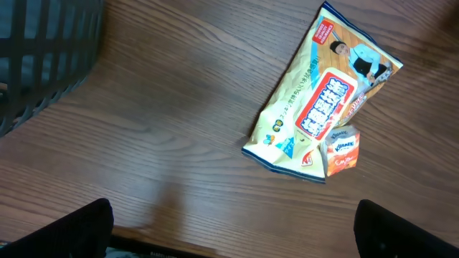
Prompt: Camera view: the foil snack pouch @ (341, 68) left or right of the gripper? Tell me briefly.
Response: Right!

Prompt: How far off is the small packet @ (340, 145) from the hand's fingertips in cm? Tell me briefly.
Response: Estimated at 29.7 cm.

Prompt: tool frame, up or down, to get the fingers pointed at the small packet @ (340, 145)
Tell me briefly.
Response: It's down in the gripper's frame.

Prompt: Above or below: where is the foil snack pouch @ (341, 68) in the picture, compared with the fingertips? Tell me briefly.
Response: In the picture, the foil snack pouch @ (341, 68) is above the fingertips.

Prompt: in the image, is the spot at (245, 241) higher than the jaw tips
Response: No.

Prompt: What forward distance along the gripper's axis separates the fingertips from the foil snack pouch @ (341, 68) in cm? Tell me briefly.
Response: That'd be 25.6 cm.

